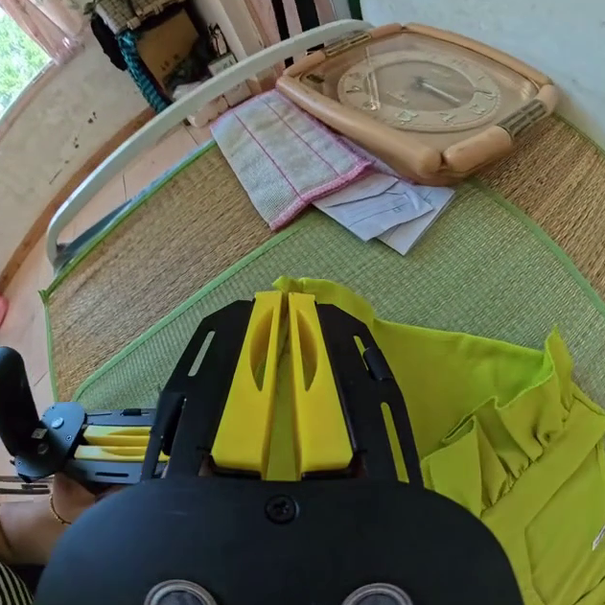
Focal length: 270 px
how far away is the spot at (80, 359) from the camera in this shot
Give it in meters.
Roughly 0.34 meters
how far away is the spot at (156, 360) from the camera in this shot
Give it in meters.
Roughly 0.31 meters
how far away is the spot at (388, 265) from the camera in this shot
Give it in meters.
Roughly 0.29 meters
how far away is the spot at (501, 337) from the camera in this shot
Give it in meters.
Roughly 0.23 meters
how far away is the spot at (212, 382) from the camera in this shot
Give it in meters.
Roughly 0.08 meters
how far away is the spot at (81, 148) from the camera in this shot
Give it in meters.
Roughly 1.62 meters
